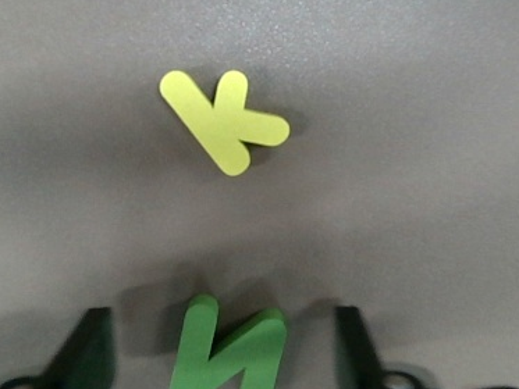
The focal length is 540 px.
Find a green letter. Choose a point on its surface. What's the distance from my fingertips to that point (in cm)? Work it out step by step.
Where the fingertips would meet: at (223, 328), depth ≈ 16.4 cm
Green letter: at (228, 356), depth ≈ 15.3 cm
Ahead = object depth − fingertip depth = 15.3 − 16.4 = -1.1 cm
Right of the fingertips ≈ 0.2 cm
Down from the fingertips ≈ 0.4 cm
Straight-line distance = √(ahead² + right² + down²) = √((-1.1)² + 0.2² + 0.4²) = 1.2 cm
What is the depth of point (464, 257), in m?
0.159
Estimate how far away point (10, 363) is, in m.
0.158
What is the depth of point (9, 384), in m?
0.111
